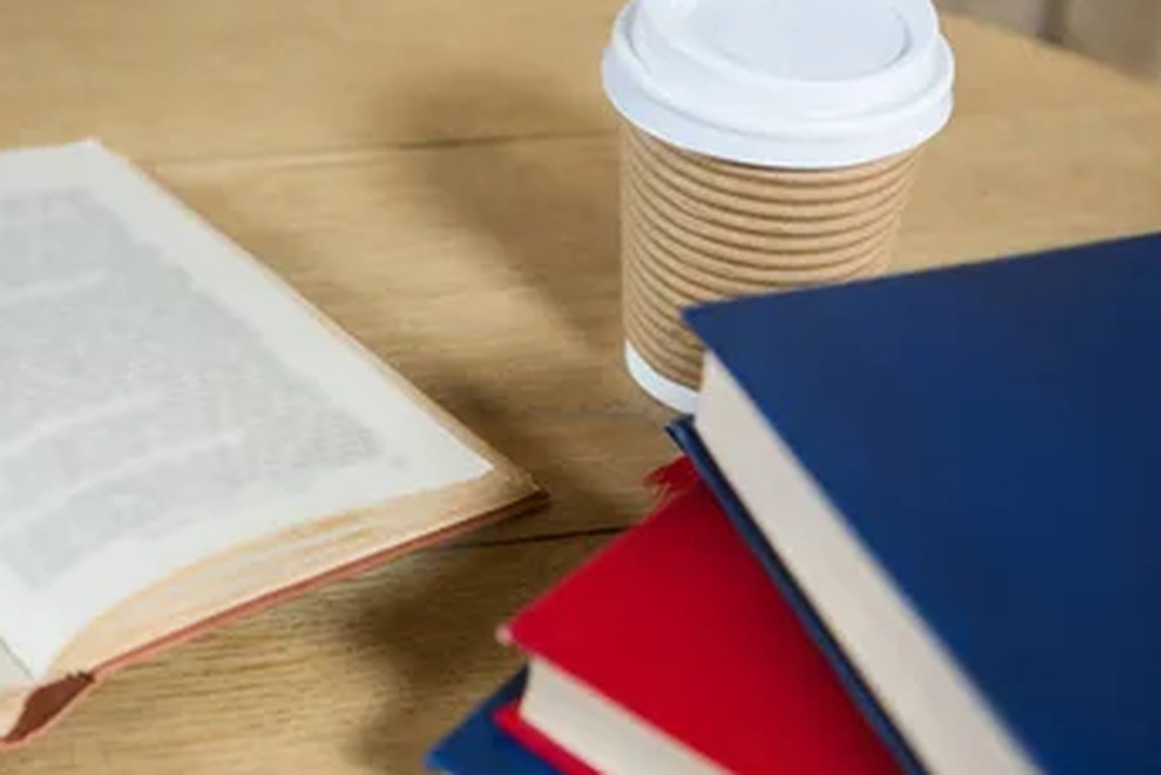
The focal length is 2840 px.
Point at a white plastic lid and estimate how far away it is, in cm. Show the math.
Location: (780, 52)
Endpoints: (614, 38), (949, 69)
Size in the image = sqrt((949 - 614)**2 + (69 - 38)**2) = 336 px
Real size ~ 8.1 cm
Distance = focal length * real size / size in the image = 2840 * 8.1 / 336 = 68.5 cm
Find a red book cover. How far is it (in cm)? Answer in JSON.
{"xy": [773, 739], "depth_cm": 57.6}
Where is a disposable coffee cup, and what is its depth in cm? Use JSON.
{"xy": [763, 130], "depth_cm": 66.5}
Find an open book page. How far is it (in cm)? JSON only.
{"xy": [62, 373], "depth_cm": 70.6}
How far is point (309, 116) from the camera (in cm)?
86.8
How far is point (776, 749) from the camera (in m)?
0.574
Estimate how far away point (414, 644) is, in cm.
67.7
